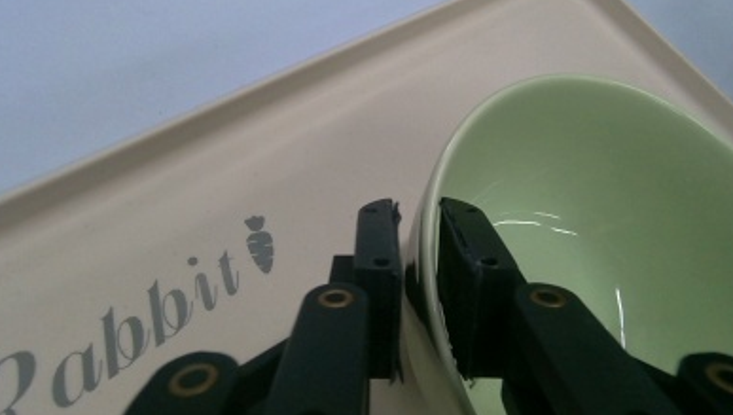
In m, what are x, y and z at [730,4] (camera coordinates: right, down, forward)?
(0.269, -0.150, 0.298)

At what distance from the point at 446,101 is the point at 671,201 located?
97 millimetres

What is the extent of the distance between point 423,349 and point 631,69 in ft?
0.781

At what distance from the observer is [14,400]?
0.105 meters

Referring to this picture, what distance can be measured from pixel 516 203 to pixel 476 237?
0.076m

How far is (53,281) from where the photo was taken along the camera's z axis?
0.118 metres

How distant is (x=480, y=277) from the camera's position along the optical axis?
7.1 cm

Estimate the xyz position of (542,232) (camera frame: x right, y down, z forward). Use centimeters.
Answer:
(6.7, 0.9, 15.5)

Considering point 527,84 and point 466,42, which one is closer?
point 527,84

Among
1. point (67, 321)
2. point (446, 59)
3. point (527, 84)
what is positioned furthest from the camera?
point (446, 59)

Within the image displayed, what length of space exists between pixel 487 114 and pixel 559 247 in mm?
83

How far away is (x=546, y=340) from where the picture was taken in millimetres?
57

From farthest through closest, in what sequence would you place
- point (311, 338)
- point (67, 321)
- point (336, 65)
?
point (336, 65) → point (67, 321) → point (311, 338)

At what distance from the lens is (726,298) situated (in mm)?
105

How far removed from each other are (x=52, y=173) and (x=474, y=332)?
0.450 ft

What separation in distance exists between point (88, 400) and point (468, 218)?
0.109 metres

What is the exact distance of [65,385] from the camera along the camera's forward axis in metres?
0.109

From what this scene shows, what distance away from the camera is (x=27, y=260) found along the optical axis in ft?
0.387

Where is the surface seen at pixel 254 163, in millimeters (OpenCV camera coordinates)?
(-40, -16, 148)

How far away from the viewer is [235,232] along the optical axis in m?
0.137

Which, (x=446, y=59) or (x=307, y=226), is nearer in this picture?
(x=307, y=226)

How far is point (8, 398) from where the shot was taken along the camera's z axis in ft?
0.345

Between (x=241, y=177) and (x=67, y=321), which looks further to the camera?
(x=241, y=177)
